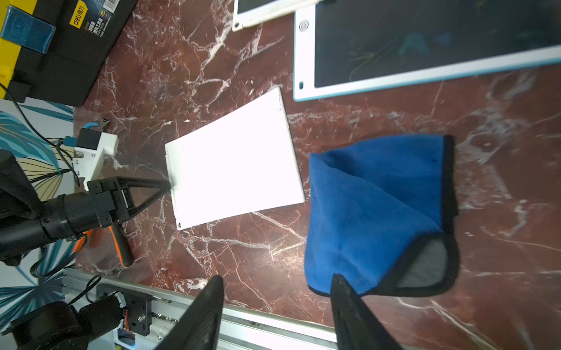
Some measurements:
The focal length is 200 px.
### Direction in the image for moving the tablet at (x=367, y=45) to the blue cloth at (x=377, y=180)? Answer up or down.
down

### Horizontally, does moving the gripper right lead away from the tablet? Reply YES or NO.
NO

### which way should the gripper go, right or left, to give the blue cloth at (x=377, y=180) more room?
left

